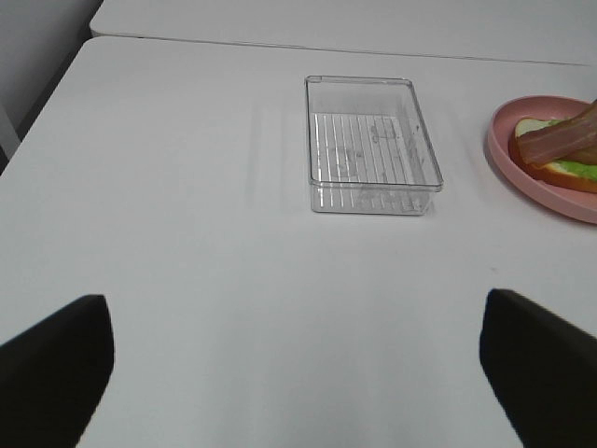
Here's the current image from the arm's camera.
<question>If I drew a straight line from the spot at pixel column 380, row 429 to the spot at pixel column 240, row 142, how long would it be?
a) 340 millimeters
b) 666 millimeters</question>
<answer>a) 340 millimeters</answer>
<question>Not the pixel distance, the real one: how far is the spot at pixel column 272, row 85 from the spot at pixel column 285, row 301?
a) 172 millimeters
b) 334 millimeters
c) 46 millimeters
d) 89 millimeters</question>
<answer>b) 334 millimeters</answer>
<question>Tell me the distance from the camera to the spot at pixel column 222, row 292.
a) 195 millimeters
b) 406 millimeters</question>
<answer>b) 406 millimeters</answer>
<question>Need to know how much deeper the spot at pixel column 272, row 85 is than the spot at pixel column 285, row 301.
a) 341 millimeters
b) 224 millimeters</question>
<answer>b) 224 millimeters</answer>
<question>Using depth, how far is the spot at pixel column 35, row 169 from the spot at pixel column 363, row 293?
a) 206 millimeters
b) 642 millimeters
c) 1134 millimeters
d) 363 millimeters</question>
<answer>d) 363 millimeters</answer>
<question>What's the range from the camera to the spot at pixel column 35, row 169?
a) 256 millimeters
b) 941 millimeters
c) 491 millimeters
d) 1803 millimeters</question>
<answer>c) 491 millimeters</answer>
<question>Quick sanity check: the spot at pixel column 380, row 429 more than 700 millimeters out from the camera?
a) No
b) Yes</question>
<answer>a) No</answer>
